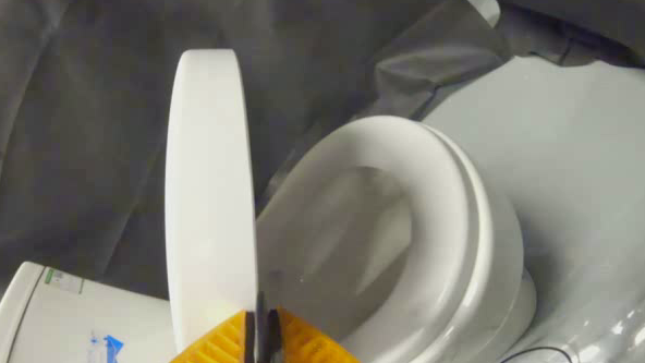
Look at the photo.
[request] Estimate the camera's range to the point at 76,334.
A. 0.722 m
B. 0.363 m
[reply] B. 0.363 m
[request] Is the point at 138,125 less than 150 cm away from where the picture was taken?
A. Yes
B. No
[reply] A. Yes
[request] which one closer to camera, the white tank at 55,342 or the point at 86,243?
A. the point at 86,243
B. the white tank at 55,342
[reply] B. the white tank at 55,342
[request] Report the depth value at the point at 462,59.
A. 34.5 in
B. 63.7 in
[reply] A. 34.5 in
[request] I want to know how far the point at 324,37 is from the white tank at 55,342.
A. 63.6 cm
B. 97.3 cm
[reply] B. 97.3 cm
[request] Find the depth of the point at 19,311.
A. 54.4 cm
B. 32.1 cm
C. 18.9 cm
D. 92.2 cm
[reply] B. 32.1 cm
